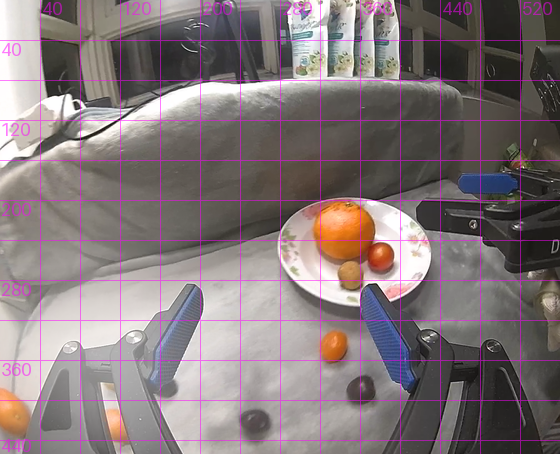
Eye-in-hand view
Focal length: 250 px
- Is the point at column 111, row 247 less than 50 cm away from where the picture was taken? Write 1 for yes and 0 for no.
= 1
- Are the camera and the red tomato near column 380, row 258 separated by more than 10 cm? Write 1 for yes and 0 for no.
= 1
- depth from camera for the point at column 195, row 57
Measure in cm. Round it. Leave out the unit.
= 79
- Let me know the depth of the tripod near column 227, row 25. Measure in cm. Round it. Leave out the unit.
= 27
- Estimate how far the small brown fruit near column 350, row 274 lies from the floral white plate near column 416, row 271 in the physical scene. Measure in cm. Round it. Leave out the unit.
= 7
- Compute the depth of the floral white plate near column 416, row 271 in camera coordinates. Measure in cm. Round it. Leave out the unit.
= 23
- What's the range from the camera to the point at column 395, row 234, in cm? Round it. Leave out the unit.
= 29
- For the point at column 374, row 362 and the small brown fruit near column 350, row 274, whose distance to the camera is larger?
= small brown fruit near column 350, row 274
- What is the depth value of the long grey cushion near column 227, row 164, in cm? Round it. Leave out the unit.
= 26
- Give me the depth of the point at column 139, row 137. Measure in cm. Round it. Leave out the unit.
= 21
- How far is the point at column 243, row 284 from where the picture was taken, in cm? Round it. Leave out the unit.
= 27
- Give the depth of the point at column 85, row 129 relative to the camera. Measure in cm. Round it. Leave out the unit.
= 20
